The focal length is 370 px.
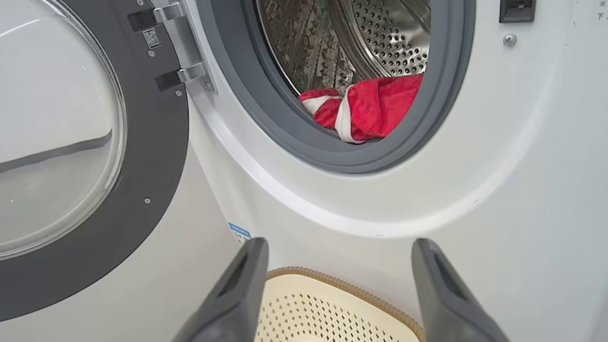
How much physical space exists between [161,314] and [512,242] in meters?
0.662

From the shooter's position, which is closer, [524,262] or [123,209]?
[524,262]

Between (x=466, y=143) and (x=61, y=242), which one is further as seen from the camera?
(x=61, y=242)

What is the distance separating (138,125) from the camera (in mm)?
485

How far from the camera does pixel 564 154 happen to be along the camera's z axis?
0.793 ft

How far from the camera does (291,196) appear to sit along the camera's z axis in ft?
1.735

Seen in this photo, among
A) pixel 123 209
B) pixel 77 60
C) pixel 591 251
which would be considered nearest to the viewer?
pixel 591 251

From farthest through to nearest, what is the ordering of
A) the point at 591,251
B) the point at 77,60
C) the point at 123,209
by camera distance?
the point at 123,209
the point at 77,60
the point at 591,251

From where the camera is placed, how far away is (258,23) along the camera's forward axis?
49.8cm

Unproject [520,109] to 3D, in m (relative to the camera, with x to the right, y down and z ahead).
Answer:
(0.162, -0.046, 0.261)

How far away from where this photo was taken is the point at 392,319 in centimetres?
43.6

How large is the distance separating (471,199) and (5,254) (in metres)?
0.521

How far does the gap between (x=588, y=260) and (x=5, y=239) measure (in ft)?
1.976

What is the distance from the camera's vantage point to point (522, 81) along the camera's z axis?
9.99 inches

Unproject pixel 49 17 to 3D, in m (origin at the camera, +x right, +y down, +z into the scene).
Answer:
(-0.267, -0.161, 0.397)

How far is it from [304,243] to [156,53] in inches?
13.00

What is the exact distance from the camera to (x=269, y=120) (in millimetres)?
482

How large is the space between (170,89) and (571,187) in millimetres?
464

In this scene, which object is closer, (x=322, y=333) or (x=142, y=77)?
(x=142, y=77)

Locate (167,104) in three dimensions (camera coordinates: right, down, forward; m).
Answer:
(-0.182, -0.088, 0.504)

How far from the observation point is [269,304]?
557 mm

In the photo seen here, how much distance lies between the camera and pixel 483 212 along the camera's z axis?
0.310 m

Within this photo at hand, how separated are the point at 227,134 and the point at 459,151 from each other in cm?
34.9
